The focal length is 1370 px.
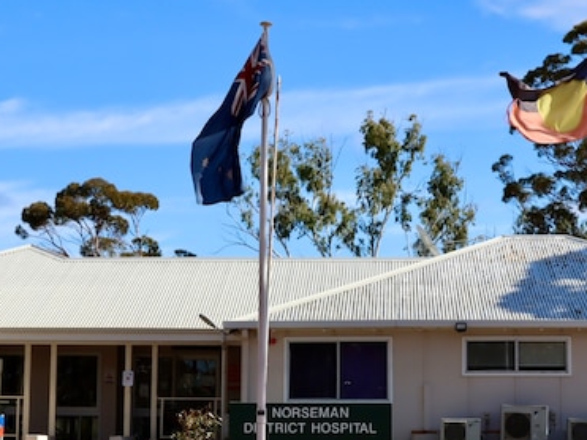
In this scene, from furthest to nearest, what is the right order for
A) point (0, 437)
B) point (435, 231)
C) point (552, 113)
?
point (435, 231), point (0, 437), point (552, 113)

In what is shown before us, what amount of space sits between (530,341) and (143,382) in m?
8.85

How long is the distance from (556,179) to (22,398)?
20.4m

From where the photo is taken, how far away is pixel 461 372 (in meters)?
25.1

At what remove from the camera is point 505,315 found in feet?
81.7

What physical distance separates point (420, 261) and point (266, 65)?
13069 mm

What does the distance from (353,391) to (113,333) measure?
5165 mm

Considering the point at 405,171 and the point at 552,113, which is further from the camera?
the point at 405,171

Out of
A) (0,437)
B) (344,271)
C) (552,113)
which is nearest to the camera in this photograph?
(552,113)

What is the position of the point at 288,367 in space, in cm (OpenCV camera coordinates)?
(-9, 276, 2556)

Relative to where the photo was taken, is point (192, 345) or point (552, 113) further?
point (192, 345)

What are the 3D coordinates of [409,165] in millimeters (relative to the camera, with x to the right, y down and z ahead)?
(4123, -1946, 48836)

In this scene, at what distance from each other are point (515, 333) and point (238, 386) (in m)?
6.10

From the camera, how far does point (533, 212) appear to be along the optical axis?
43.7 metres

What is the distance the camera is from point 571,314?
24887 mm

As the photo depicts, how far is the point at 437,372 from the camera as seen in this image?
82.6 feet

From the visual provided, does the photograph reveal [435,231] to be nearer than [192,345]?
No

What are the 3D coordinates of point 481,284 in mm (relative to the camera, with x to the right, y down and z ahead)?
(3724, 1267, 26997)

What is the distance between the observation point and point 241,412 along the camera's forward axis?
2057 cm

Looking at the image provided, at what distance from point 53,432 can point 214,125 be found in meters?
13.1

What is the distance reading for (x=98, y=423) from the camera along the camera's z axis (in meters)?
29.3

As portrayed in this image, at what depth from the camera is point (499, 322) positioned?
80.9 ft

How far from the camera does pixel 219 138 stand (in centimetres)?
1692
